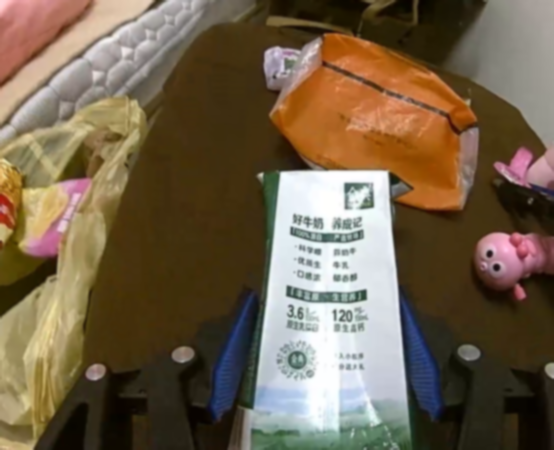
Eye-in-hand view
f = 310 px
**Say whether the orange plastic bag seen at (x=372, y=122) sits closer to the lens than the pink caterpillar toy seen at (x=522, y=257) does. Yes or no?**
no

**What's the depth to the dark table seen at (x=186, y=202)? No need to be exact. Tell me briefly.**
The dark table seen at (x=186, y=202) sits about 17 cm away.

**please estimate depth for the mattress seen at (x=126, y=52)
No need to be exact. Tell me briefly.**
Roughly 37 cm from the viewpoint.

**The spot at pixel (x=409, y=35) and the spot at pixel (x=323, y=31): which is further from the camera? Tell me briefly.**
The spot at pixel (x=409, y=35) is the more distant one.

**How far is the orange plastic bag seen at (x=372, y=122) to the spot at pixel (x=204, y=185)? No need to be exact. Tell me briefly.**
About 12 cm apart.

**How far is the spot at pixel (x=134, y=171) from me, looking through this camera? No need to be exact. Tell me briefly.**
Depth: 18 cm.

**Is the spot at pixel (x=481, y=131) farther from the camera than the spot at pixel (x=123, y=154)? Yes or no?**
yes

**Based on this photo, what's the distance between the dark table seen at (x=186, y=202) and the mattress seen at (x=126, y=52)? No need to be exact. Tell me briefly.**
approx 37 cm

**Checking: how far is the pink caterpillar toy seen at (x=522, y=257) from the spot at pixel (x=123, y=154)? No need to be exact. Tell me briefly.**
Straight line: 27 cm.

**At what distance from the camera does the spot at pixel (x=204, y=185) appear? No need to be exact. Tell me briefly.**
It's roughly 18 cm from the lens.

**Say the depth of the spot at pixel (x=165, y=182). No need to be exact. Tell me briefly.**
Around 18 cm.

